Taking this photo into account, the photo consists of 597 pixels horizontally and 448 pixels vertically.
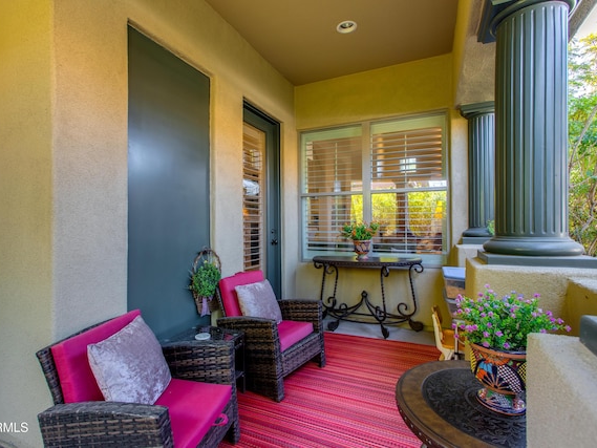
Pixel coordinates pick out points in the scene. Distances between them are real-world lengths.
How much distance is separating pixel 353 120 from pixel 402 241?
1.74m

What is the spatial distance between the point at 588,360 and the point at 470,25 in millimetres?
2245

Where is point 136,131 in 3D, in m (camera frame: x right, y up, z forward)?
(-1.12, 0.64, 2.19)

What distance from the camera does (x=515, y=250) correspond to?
63.3 inches

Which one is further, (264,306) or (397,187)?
(397,187)

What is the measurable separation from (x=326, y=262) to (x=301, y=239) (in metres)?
0.80

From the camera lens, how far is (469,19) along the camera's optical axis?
82.6 inches

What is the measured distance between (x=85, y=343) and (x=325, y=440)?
1.46m

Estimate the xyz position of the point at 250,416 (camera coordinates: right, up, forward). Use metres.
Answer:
(-0.33, -1.31, 2.19)

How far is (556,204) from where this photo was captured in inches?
61.7

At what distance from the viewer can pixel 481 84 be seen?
2.91 meters

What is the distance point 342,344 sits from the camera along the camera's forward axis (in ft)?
11.5

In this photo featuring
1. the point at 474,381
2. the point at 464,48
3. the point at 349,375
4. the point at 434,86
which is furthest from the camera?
the point at 434,86

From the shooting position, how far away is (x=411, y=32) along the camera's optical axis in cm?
338

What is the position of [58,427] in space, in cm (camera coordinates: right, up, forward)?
(-99, -83, 129)

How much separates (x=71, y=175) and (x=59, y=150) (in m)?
0.14

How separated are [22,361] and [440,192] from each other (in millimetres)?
4107

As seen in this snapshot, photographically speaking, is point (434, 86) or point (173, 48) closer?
point (173, 48)

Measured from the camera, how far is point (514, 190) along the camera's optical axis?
164 centimetres

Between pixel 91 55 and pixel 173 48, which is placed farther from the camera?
pixel 173 48

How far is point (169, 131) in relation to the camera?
246 centimetres

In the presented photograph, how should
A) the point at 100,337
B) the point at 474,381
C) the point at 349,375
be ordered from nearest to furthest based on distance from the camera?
1. the point at 474,381
2. the point at 100,337
3. the point at 349,375

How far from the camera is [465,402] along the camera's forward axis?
1211mm
